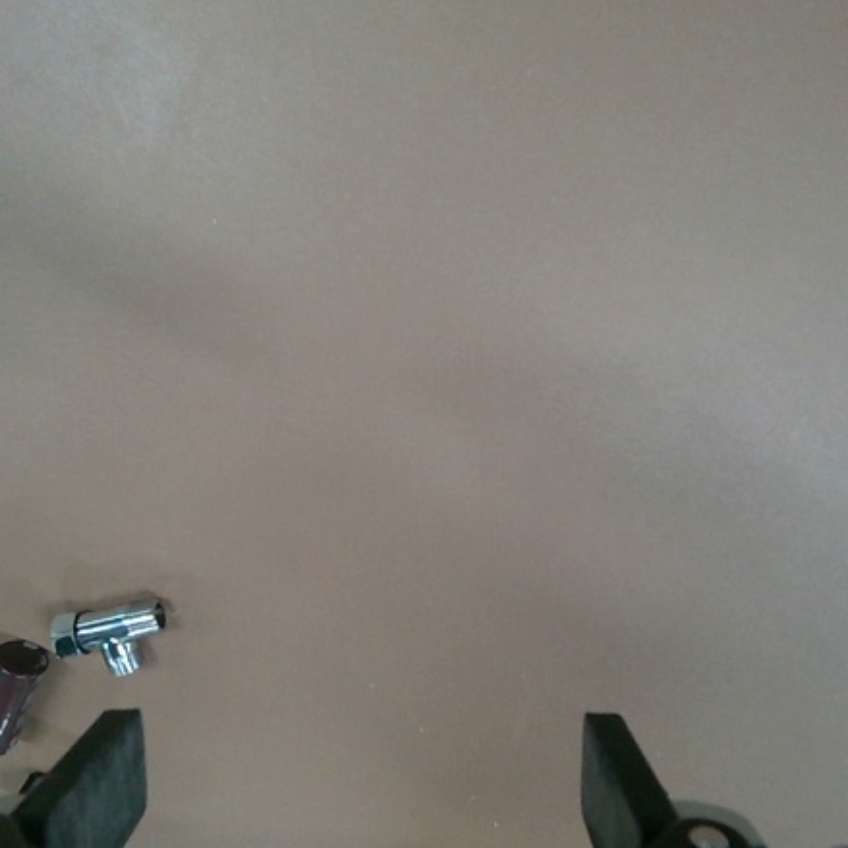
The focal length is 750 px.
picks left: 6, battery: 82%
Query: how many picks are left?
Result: 6 picks
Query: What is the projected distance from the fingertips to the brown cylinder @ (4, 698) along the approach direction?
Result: 24.0 cm or so.
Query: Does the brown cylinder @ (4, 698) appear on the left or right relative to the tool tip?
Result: That's left.
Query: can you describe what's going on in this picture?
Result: a mostly empty, plain greyish-brown surface fills the view. a shiny metal fitting lies toward the lower left, with a dark reddish-brown cylindrical object partly cut off at the left edge. two dark gripper fingers poke in from the bottom.
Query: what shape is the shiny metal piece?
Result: like a letter t
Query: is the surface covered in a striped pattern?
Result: no, it's plain
